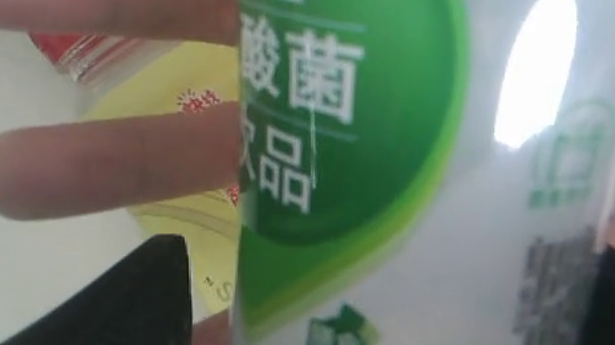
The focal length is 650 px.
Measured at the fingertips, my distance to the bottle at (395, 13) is 6.6 cm.
